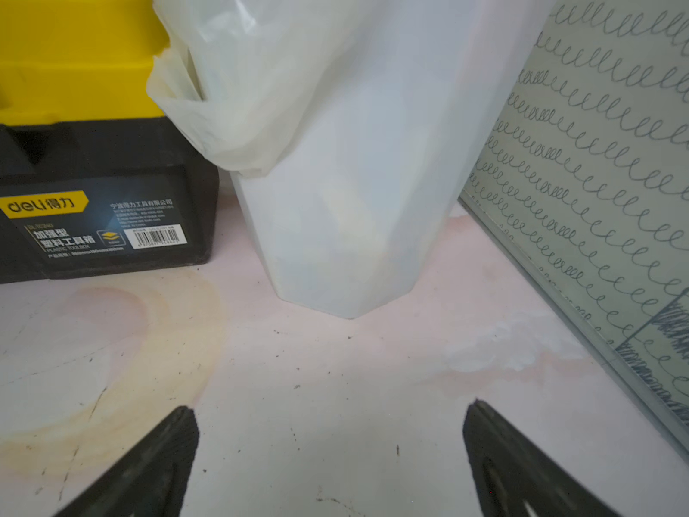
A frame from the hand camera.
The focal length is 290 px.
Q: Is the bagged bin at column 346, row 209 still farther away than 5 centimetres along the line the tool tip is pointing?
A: Yes.
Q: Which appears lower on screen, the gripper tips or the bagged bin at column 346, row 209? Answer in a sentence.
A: The gripper tips are lower in the picture.
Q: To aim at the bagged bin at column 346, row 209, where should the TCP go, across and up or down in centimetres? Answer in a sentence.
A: Centering the claw on the bagged bin at column 346, row 209 means moving it 0.9 centimetres right and 3.8 centimetres up.
